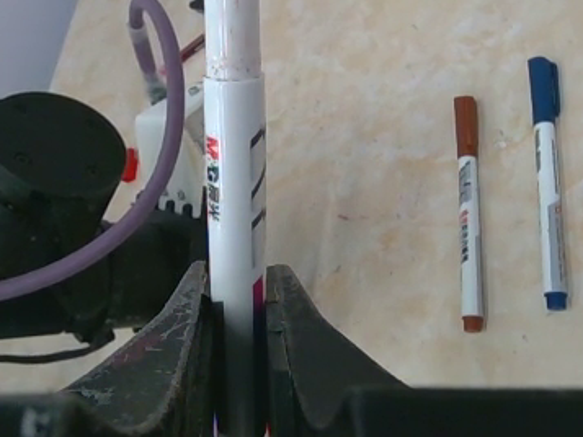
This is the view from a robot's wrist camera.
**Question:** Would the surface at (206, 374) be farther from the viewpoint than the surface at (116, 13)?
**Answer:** No

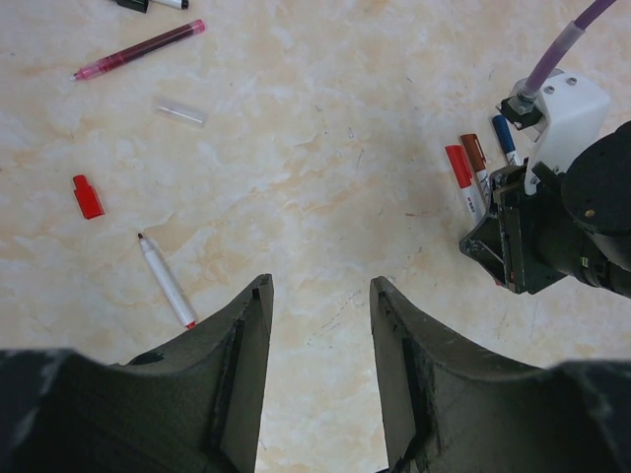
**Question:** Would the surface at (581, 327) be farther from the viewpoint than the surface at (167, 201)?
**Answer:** Yes

